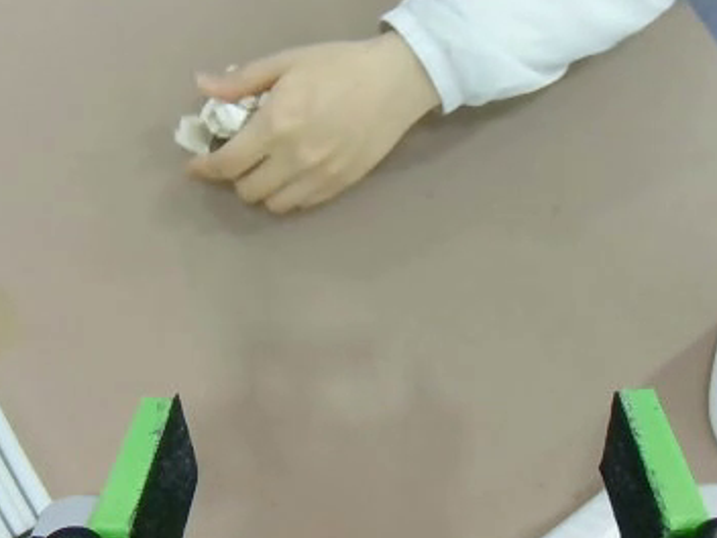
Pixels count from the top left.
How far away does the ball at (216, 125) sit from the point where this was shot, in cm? Roughly 44.5 cm.
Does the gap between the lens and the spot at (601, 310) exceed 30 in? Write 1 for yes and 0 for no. 0
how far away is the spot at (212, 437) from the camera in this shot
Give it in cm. About 45.5 cm.
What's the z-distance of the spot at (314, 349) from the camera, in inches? Roughly 18.4 in.
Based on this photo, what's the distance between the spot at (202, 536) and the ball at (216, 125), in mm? That's roughly 258 mm.
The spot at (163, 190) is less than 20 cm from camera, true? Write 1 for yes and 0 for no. 0
